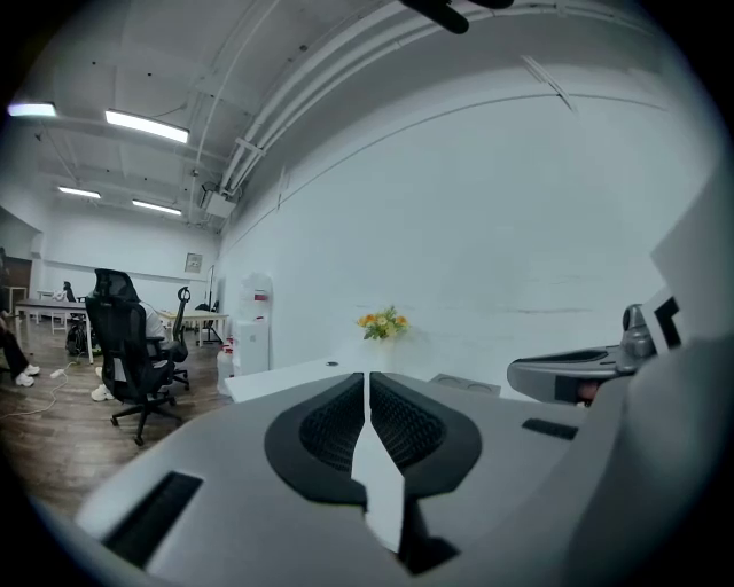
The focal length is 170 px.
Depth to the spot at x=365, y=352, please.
around 0.87 m
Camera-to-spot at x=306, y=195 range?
around 1.36 m
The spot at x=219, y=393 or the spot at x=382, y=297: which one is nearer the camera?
the spot at x=382, y=297
